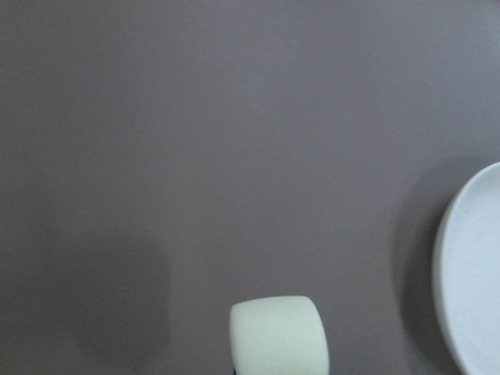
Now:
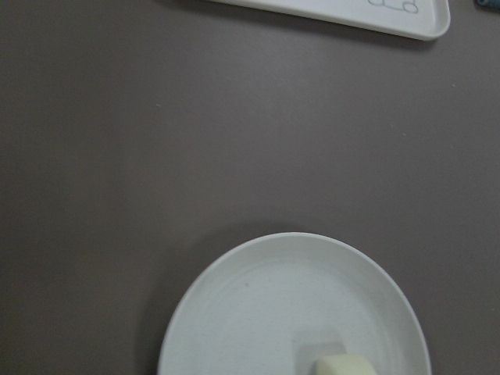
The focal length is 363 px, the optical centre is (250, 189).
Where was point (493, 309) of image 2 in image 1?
out of view
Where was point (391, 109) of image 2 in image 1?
out of view
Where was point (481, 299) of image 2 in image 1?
out of view
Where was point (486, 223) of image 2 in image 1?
out of view
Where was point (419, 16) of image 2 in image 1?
out of view
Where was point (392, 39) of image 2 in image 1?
out of view
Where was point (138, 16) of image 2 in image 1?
out of view
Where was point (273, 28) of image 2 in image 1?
out of view
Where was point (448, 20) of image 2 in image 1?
out of view
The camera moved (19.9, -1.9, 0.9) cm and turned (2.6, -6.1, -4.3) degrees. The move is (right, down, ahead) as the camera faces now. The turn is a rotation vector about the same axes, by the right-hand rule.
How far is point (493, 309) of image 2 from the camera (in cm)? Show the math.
Same point in image 1: out of view, so can't triangulate
Estimated depth ≈ 32.4 cm
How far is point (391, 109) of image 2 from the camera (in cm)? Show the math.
Same point in image 1: out of view, so can't triangulate
Estimated depth ≈ 34.4 cm
